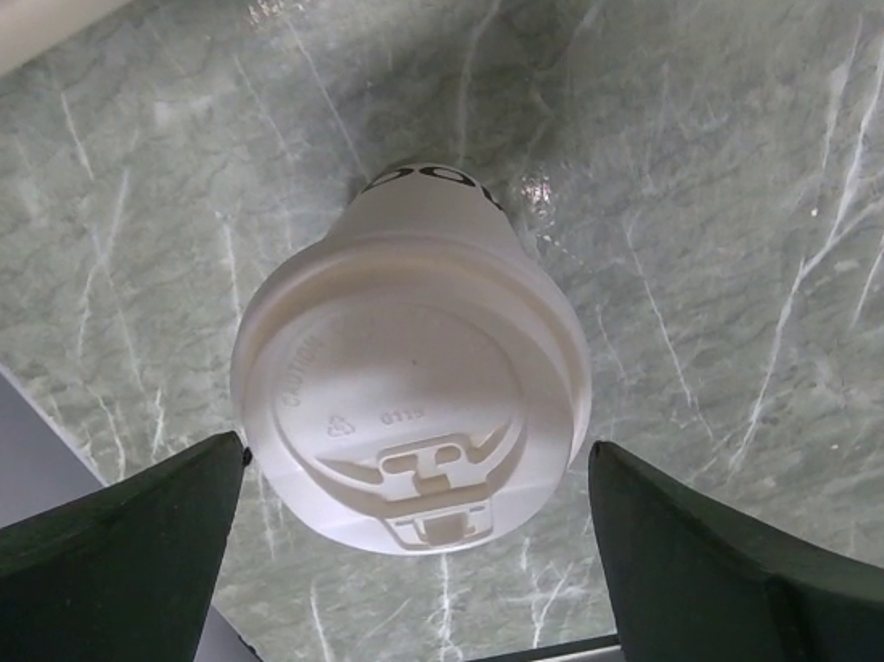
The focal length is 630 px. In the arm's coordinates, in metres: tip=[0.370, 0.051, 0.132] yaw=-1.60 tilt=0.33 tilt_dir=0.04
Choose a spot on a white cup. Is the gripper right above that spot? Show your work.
White cup: pixel (410, 375)
Spot straight below the gripper: (413, 449)
Offset right in the image ≈ 0.000 m
Offset up in the image ≈ 0.024 m
Image right, in the arm's axes = (cos(yaw), sin(yaw)) = (cos(-1.60), sin(-1.60)) = (-0.029, -1.000)
Image up, in the arm's axes = (-sin(yaw), cos(yaw)) = (1.000, -0.029)
Move = offset right × image right + offset up × image up = 0.000 × (-0.029, -1.000) + 0.024 × (1.000, -0.029) = (0.024, -0.001) m
New position = tip + move = (0.370, 0.051) + (0.024, -0.001) = (0.394, 0.050) m
Length of the move = √(0.024² + (-0.001)²) = 0.024 m
Lined up (within 0.02 m)? 0.024 ≥ 0.02, so no
